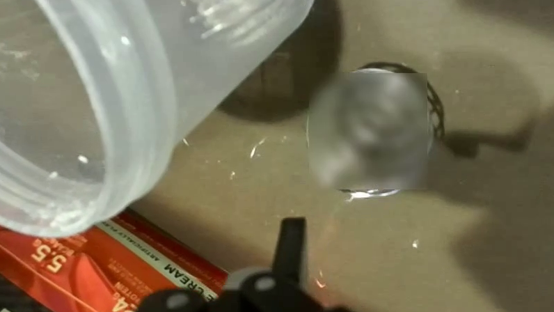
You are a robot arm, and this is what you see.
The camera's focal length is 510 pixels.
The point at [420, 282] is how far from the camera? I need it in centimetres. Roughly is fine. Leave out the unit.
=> 27
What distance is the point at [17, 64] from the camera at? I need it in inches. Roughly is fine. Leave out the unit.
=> 7
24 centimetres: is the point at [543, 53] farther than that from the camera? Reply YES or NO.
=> NO
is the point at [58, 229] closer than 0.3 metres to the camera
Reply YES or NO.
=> YES
